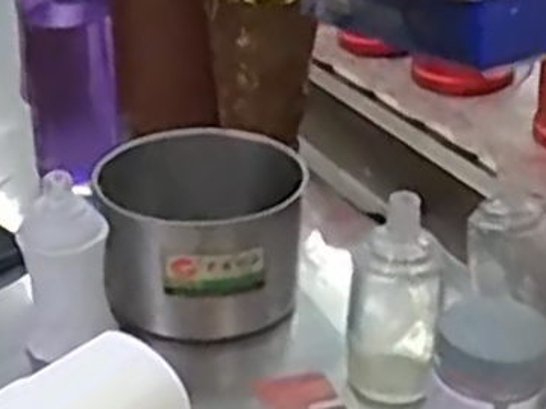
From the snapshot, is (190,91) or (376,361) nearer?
(376,361)

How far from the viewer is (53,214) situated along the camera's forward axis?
644 mm

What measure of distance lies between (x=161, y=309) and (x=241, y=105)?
0.252m

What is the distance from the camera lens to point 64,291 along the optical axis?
26.71 inches

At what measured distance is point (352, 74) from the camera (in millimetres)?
1042

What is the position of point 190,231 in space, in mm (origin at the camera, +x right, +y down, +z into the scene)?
(-51, 16, 667)

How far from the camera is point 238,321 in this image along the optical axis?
0.697 metres

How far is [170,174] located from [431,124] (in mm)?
263

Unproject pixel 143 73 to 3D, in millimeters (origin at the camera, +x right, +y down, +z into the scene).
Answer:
(-119, -120, 985)

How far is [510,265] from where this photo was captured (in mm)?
658

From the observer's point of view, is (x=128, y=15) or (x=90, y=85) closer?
(x=90, y=85)

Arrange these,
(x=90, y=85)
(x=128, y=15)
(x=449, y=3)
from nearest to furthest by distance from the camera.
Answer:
1. (x=449, y=3)
2. (x=90, y=85)
3. (x=128, y=15)

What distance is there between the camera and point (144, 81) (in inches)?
39.12

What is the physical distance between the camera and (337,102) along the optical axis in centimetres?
95.7

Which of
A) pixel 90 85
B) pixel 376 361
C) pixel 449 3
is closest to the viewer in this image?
pixel 449 3

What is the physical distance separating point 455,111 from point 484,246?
0.318 meters

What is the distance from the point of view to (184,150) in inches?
29.81

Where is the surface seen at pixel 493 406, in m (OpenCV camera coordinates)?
(0.101, 0.094, 0.528)

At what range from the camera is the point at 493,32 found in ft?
1.283

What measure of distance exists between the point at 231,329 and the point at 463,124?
32.5 centimetres

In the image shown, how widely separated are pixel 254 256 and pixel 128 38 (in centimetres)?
35.5
